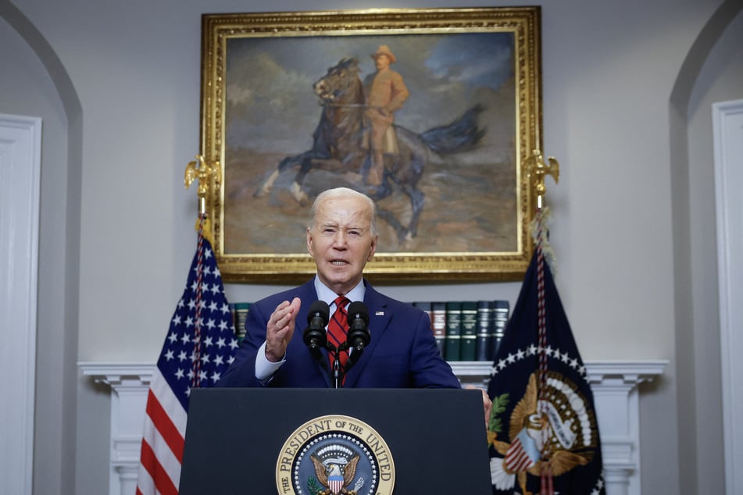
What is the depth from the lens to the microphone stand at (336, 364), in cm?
228.9
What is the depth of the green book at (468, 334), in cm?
514.8
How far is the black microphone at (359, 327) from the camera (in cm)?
227.0
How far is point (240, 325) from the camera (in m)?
5.219
